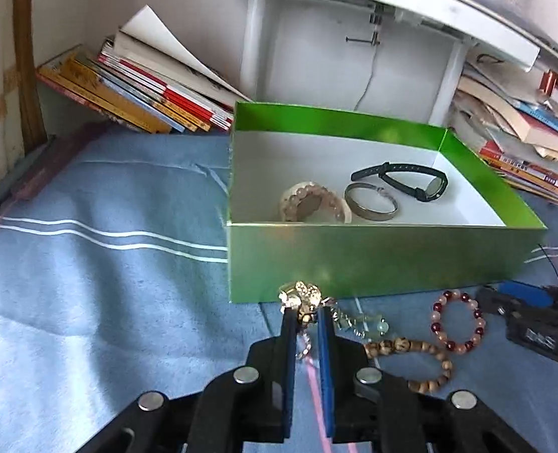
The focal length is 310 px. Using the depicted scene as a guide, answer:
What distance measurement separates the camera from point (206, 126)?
38.9 centimetres

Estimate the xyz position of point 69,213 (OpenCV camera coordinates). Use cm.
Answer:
(-20.8, -1.4, 25.4)

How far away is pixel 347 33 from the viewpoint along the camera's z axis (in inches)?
17.70

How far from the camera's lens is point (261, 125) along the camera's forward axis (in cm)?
32.9

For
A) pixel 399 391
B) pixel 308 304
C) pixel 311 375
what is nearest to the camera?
pixel 399 391

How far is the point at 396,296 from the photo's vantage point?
0.740ft

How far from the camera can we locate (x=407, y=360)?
0.600ft

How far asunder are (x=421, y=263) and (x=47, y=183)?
1.294 feet

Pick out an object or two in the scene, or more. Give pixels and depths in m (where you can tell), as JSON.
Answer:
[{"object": "red-and-pink bead bracelet", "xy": [458, 320]}, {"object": "black watch", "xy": [409, 177], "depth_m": 0.352}, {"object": "green box", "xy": [374, 264], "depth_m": 0.195}, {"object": "pale bead bracelet", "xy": [312, 203]}, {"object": "wooden bead bracelet", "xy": [420, 360]}, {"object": "gold ornament", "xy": [300, 298], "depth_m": 0.134}]

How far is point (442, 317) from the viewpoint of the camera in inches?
8.36

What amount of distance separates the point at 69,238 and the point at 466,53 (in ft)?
2.02

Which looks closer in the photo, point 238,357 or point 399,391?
point 399,391

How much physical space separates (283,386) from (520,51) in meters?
0.36

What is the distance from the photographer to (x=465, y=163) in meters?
0.32

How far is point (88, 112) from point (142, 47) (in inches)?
6.77

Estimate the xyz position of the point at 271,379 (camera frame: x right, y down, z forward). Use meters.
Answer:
(-0.002, 0.039, 0.072)

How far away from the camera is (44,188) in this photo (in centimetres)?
28.2

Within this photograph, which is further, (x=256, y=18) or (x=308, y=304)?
(x=256, y=18)
